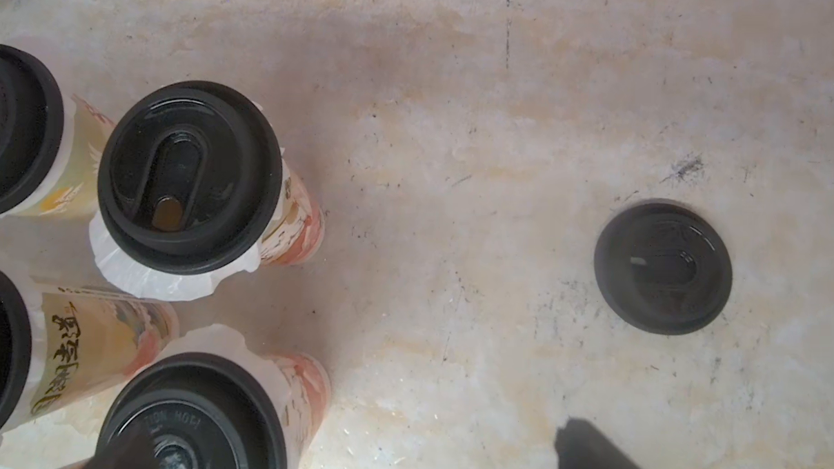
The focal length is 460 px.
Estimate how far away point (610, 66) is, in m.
0.384
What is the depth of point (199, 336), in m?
0.227
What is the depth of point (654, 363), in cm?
33.8
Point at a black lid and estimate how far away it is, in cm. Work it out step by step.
Position in the image: (190, 161)
Edges: (162, 270), (218, 84)
Span in pixels = √((218 − 162)² + (270 − 84)²) = 194 px
True span ≈ 8.7 cm
Depth = focal length × true span / span in pixels = 460 × 8.7 / 194 = 20.6 cm
